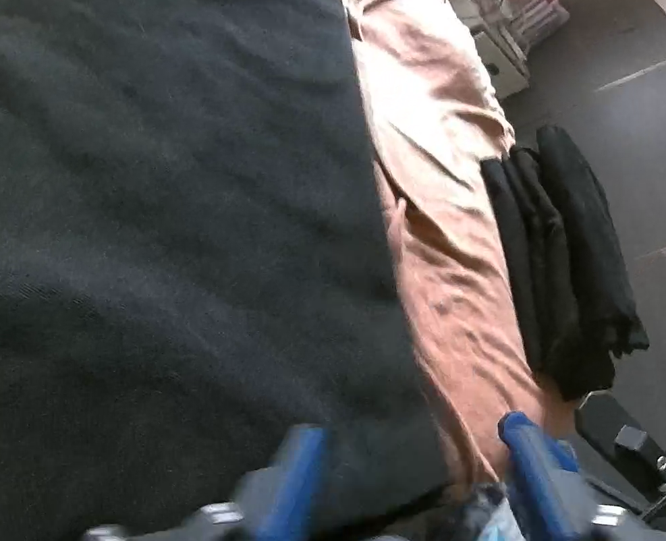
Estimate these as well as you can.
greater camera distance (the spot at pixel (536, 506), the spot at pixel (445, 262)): The spot at pixel (445, 262).
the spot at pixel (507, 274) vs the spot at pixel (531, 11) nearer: The spot at pixel (507, 274).
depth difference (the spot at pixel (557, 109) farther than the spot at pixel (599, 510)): 132.9 centimetres.
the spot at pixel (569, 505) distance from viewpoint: 6.6 centimetres.
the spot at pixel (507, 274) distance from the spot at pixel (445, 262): 12.6 centimetres.
